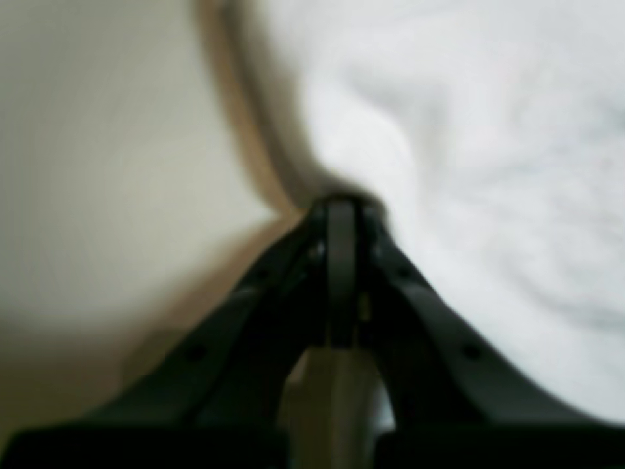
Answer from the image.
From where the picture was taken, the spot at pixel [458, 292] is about 129 millimeters away.
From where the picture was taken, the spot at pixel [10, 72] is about 124 millimeters away.
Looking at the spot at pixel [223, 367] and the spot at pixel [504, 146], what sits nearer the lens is the spot at pixel [223, 367].
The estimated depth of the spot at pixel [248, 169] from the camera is 125 millimeters.
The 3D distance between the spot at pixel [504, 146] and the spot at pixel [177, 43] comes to 121 millimeters.
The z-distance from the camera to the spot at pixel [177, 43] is 124 millimeters.
